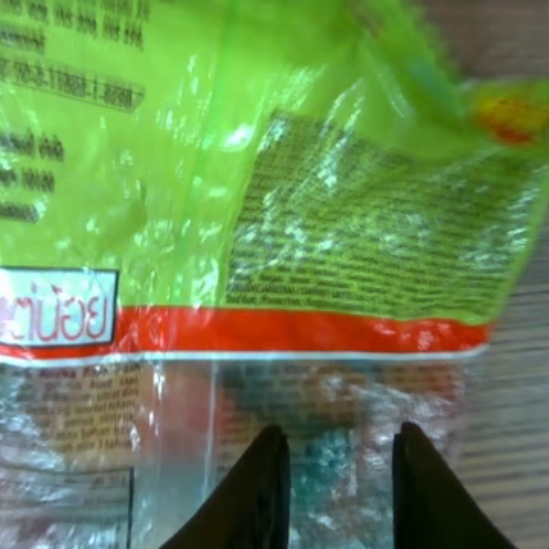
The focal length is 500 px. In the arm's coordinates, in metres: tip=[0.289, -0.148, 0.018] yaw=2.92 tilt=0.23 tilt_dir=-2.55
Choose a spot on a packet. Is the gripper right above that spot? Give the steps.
Packet: at (311, 199)
Going straight down, the gripper lands at: (322, 380)
Offset right in the image ≈ -0.002 m
Offset up in the image ≈ 0.045 m
Image right, in the arm's axes = (cos(yaw), sin(yaw)) = (cos(2.92), sin(2.92)) = (-0.976, 0.220)
Image up, in the arm's axes = (-sin(yaw), cos(yaw)) = (-0.220, -0.976)
Move = offset right * image right + offset up * image up = -0.002 * (-0.976, 0.220) + 0.045 * (-0.220, -0.976) = (-0.008, -0.044) m
New position = tip + move = (0.289, -0.148) + (-0.008, -0.044) = (0.281, -0.192) m
Distance to move = sqrt((-0.008)^2 + (-0.044)^2) = 0.045 m
Lined up (within 0.02 m)? 0.045 >= 0.02, so no
